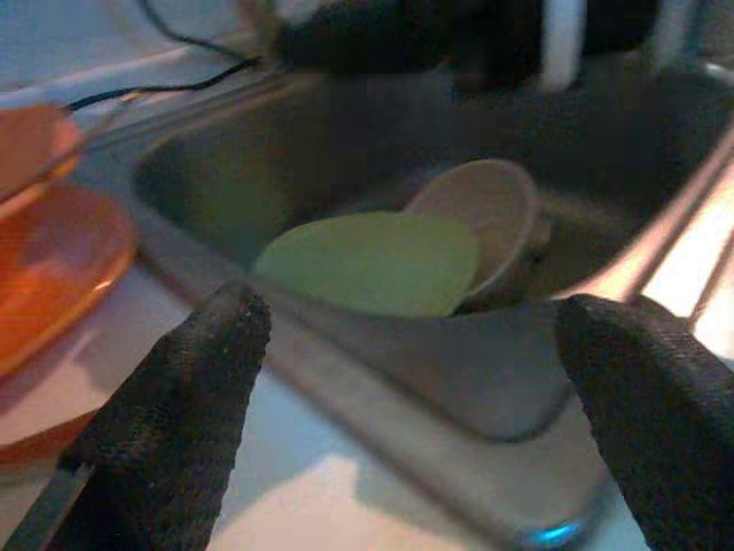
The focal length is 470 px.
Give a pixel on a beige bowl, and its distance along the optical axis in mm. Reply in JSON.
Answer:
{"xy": [487, 211], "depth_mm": 462}

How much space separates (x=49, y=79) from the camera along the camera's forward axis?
399mm

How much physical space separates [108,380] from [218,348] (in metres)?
0.130

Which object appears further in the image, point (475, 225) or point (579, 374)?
point (475, 225)

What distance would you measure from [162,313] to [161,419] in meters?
0.158

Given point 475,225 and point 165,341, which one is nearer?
point 165,341

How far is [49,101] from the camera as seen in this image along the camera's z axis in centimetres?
39.6

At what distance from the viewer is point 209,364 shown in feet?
0.240

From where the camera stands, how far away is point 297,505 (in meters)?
0.134

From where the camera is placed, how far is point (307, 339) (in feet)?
0.596

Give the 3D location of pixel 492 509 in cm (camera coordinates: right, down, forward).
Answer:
(3.3, 6.2, 12.3)

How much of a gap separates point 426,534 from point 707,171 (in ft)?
0.801

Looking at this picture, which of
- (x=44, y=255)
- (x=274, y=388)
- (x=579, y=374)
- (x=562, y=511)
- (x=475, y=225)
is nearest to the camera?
(x=579, y=374)

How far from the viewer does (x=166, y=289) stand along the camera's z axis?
0.218 meters

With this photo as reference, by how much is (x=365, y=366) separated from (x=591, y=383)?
91 millimetres

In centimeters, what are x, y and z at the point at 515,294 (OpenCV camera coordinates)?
(12.6, 1.6, 40.6)

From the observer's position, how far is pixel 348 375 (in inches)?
6.51

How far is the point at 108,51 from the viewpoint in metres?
0.420
